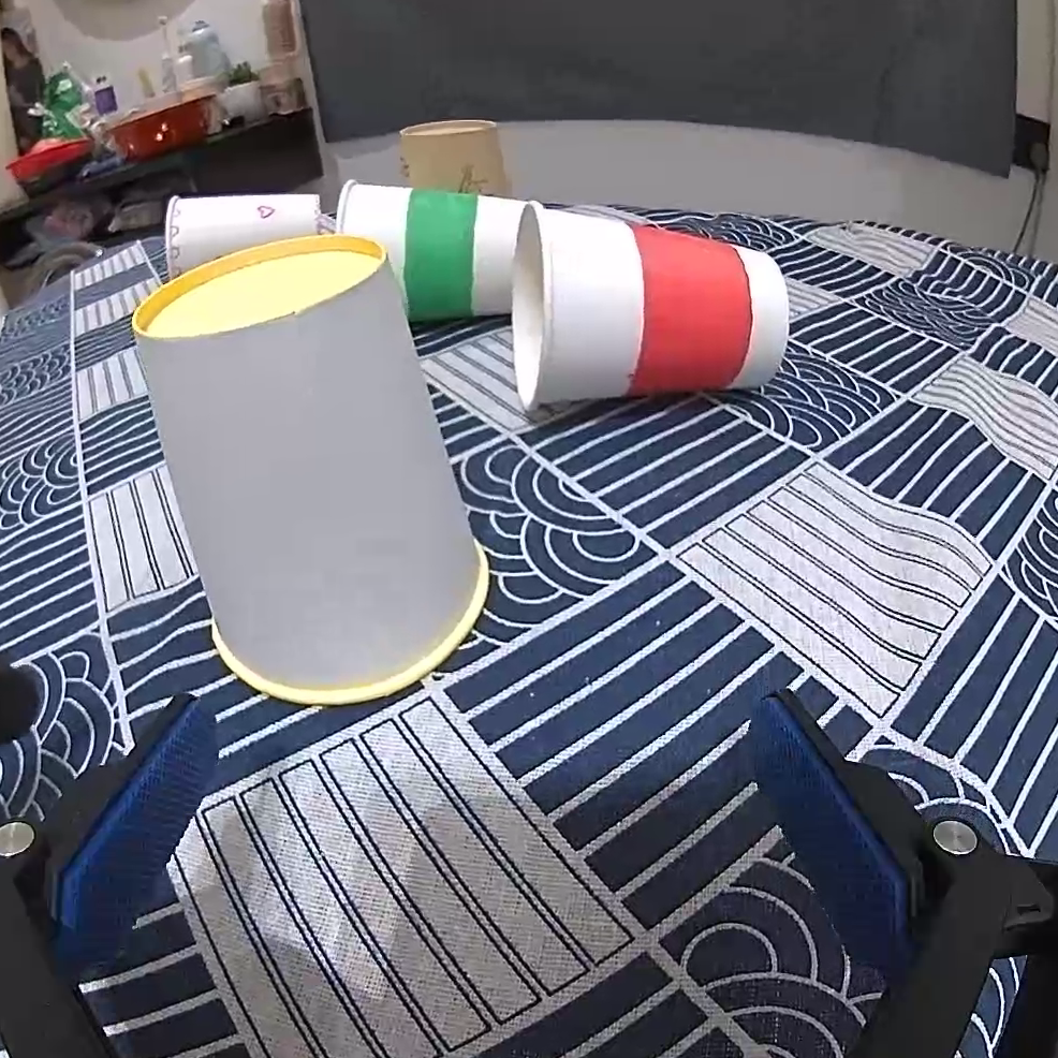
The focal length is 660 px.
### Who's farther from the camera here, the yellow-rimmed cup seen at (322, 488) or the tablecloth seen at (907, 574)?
The tablecloth.

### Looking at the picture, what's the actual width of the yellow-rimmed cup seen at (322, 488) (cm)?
5.7 centimetres wide.

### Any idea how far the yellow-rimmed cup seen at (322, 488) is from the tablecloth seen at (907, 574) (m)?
Best guess: 0.156 metres.

